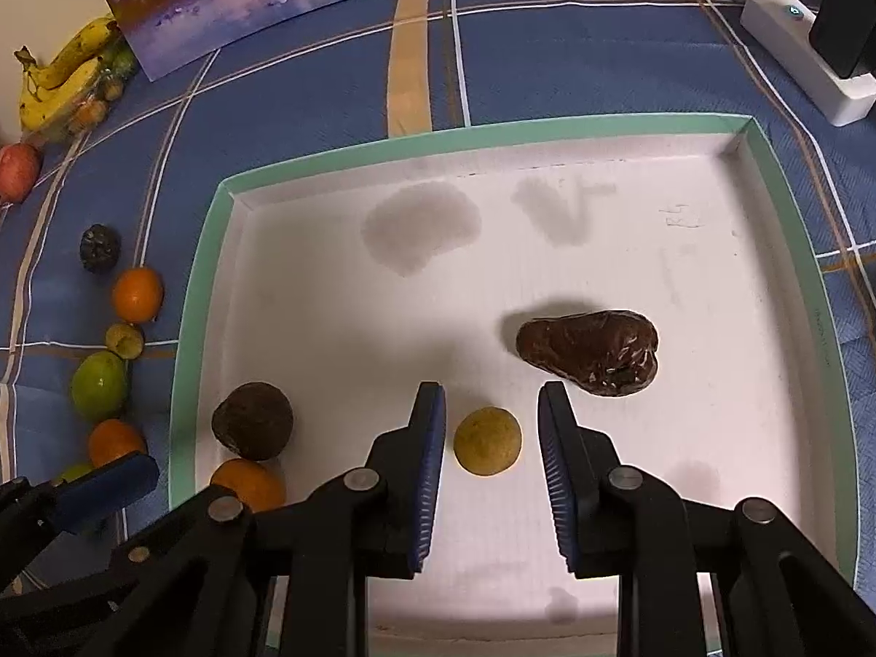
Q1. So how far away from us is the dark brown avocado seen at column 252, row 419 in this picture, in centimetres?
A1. Roughly 16 cm.

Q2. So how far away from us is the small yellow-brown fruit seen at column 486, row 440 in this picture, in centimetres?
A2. Roughly 15 cm.

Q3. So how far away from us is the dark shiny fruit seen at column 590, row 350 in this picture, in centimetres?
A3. Roughly 16 cm.

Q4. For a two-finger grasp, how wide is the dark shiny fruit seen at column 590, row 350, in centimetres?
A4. Close to 3 cm.

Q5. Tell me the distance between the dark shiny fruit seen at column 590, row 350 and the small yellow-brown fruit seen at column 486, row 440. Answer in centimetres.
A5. It comes to 5 cm.

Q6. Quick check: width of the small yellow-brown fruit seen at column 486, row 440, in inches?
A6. roughly 1 in

